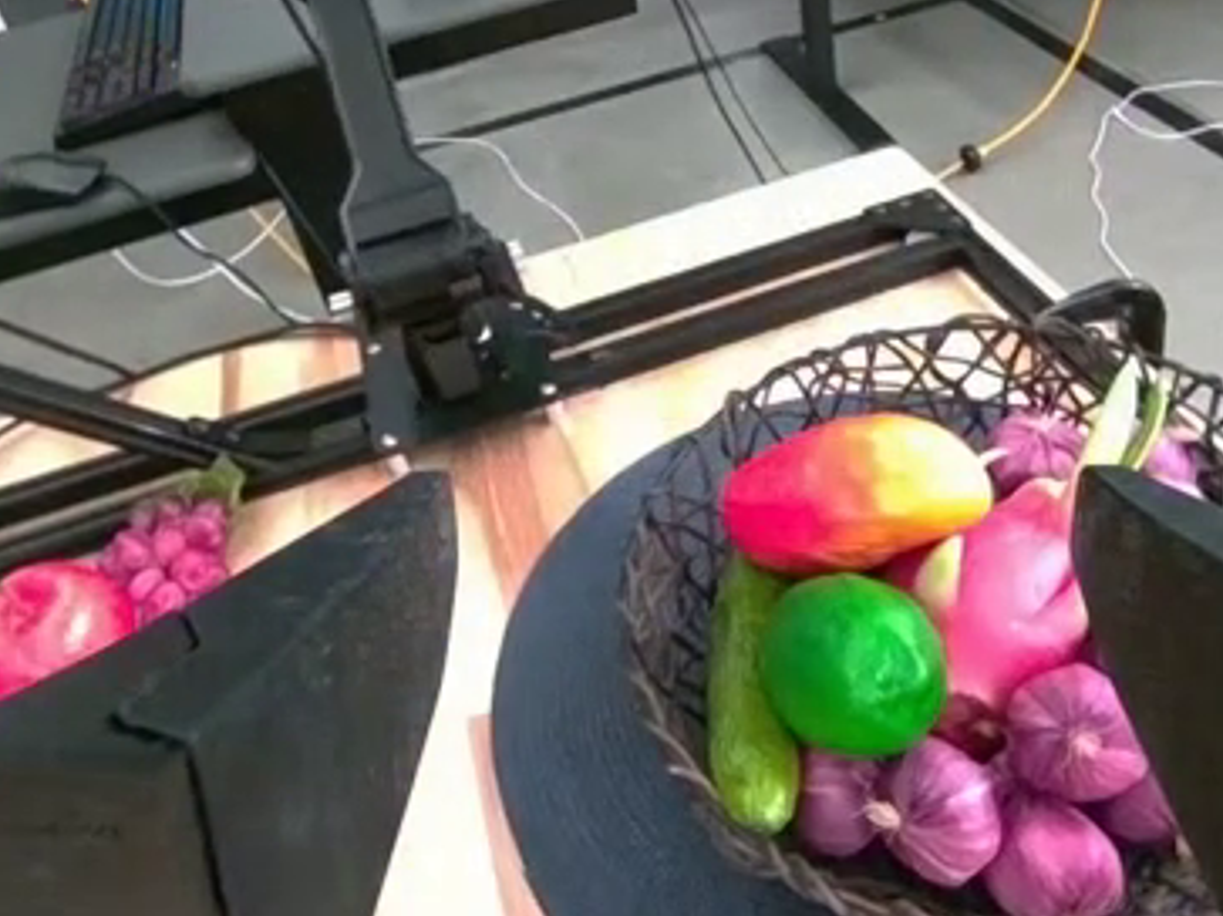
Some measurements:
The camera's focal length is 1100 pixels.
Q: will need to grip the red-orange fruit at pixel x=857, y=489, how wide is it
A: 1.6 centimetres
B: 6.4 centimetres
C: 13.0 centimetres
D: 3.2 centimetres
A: B: 6.4 centimetres
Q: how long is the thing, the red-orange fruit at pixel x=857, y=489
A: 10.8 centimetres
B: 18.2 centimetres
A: A: 10.8 centimetres
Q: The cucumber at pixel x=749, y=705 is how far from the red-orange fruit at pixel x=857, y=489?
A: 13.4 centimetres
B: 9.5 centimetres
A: B: 9.5 centimetres
